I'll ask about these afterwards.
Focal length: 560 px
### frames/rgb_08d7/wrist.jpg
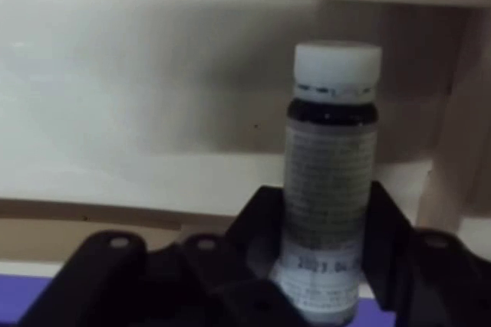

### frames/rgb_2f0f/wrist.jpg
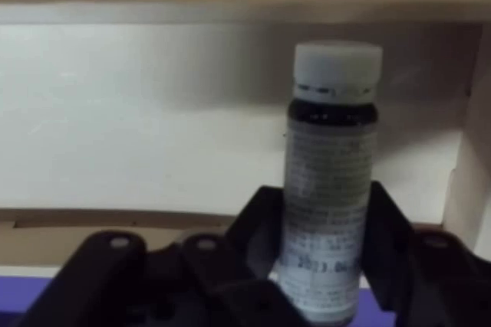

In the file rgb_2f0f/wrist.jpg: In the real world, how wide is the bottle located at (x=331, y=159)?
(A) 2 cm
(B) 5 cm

A

